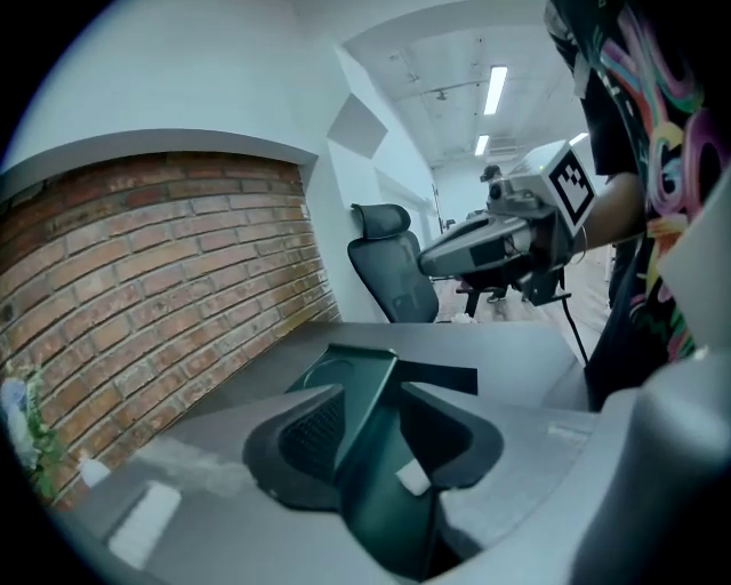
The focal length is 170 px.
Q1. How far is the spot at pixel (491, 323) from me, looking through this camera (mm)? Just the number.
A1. 369

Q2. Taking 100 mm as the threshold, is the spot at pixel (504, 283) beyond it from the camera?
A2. Yes

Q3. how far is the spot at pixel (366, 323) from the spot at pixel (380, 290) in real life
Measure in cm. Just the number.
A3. 15.1

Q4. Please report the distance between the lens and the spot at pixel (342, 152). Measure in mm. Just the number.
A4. 616

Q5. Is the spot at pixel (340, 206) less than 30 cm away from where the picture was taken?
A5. No

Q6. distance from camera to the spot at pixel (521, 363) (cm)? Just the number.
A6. 24.0

